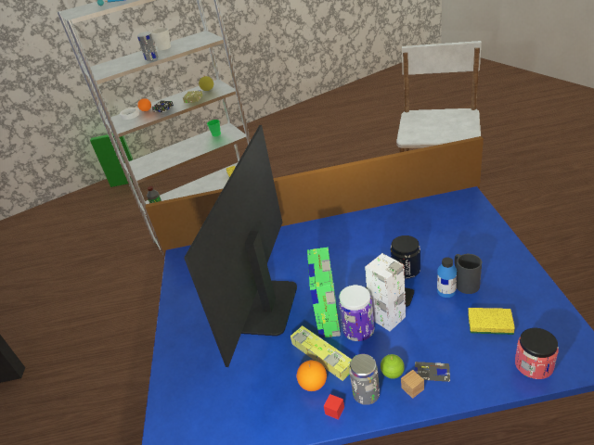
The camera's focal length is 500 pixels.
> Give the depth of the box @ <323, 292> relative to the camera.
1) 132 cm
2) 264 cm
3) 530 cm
1) 132 cm
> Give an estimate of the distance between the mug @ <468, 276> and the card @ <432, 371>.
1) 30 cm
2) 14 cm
1) 30 cm
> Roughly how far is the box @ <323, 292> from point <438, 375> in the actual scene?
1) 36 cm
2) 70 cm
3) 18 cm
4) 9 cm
1) 36 cm
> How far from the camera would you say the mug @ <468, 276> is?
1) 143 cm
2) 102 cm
1) 143 cm
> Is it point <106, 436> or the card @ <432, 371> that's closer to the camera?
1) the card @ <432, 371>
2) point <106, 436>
1) the card @ <432, 371>
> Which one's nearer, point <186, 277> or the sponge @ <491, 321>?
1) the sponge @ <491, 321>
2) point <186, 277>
1) the sponge @ <491, 321>
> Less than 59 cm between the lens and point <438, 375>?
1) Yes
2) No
2) No
